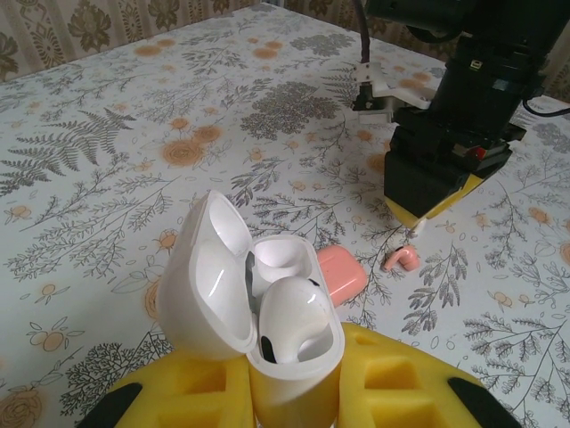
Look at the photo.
Look at the docked white earbud at <296, 309>. Is the pink case at <345, 275> closer to the camera than that, or farther? Format: JSON -> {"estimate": "farther"}
Using the pinkish-red earbud at <406, 254> as the anchor, say whether the docked white earbud at <296, 309> is right or left of it in the image. Format: JSON -> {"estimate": "left"}
Against the docked white earbud at <296, 309>, is the pinkish-red earbud at <406, 254> farther from or nearer to the camera? Reply farther or closer. Format: JSON -> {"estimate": "farther"}
Is the docked white earbud at <296, 309> less than 1in in width? Format: JSON -> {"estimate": true}
